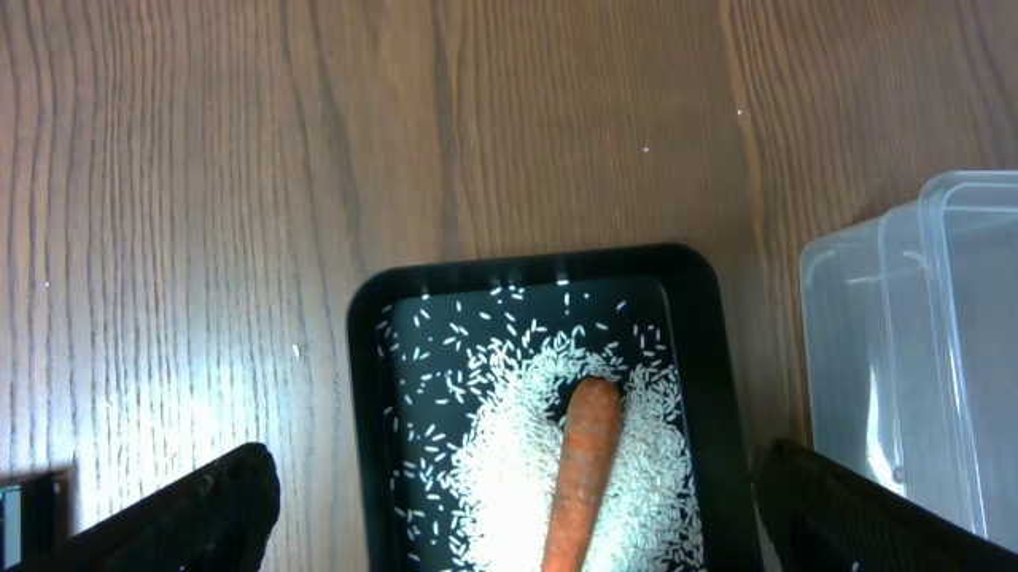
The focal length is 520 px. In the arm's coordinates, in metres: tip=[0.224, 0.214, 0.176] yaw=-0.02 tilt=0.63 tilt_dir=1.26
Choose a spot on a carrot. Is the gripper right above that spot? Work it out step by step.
Carrot: at (595, 404)
Spot straight below the gripper: (439, 399)
Offset right in the image ≈ 0.078 m
Offset up in the image ≈ -0.001 m
Image right, in the arm's axes = (cos(yaw), sin(yaw)) = (cos(-0.02), sin(-0.02)) = (1.000, -0.020)
Image up, in the arm's axes = (-sin(yaw), cos(yaw)) = (0.020, 1.000)
Move = offset right * image right + offset up * image up = 0.078 * (1.000, -0.020) + (-0.001) * (0.020, 1.000) = (0.078, -0.003) m
Goal = tip + move = (0.224, 0.214) + (0.078, -0.003) = (0.302, 0.211) m
Length of the move = sqrt(0.078^2 + (-0.003)^2) = 0.078 m
Lined up (within 0.02 m)? 0.078 >= 0.02, so no
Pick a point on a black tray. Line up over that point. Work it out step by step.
Black tray: at (665, 269)
Spot straight below the gripper: (439, 399)
Offset right in the image ≈ 0.125 m
Offset up in the image ≈ 0.073 m
Image right, in the arm's axes = (cos(yaw), sin(yaw)) = (cos(-0.02), sin(-0.02)) = (1.000, -0.020)
Image up, in the arm's axes = (-sin(yaw), cos(yaw)) = (0.020, 1.000)
Move = offset right * image right + offset up * image up = 0.125 * (1.000, -0.020) + 0.073 * (0.020, 1.000) = (0.126, 0.070) m
Goal = tip + move = (0.224, 0.214) + (0.126, 0.070) = (0.350, 0.284) m
Length of the move = sqrt(0.126^2 + 0.070^2) = 0.144 m
Already lined up (within 0.02 m)? 0.144 >= 0.02, so no
